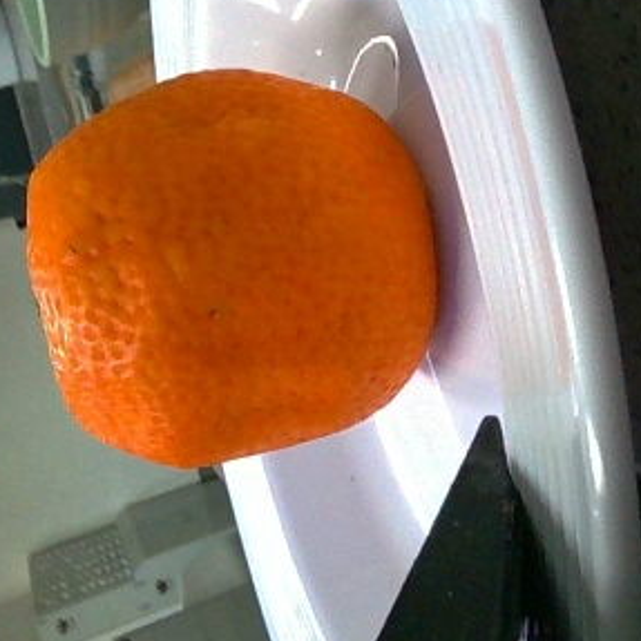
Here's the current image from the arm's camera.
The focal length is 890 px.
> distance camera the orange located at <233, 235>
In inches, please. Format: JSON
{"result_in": 5.2}
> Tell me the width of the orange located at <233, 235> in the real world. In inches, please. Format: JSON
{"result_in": 2.5}
